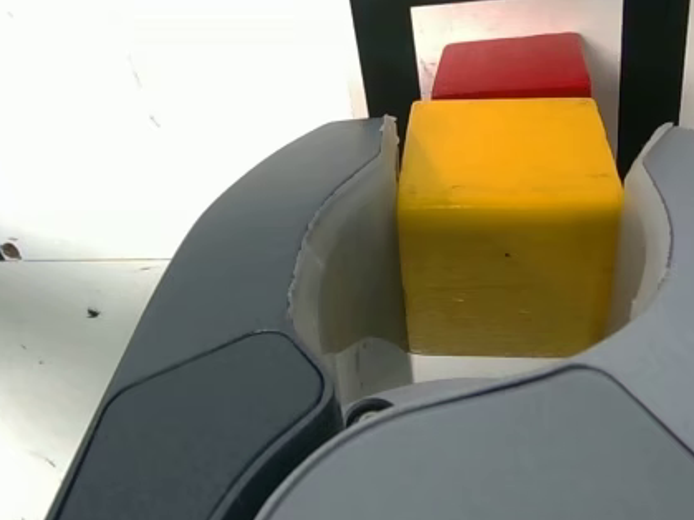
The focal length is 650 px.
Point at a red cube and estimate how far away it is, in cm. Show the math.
Pixel: (540, 67)
Endpoints: (437, 68), (584, 65)
Size in pixels = √((584 − 437)² + (68 − 65)²) = 147 px
Actual size ≈ 3.9 cm
Distance from the camera = focal length × actual size ÷ size in pixels = 650 × 3.9 ÷ 147 = 17.2 cm
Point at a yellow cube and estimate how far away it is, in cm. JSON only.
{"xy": [507, 207], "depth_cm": 11.3}
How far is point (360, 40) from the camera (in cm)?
20.1
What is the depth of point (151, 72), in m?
0.217
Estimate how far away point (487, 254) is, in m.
0.116
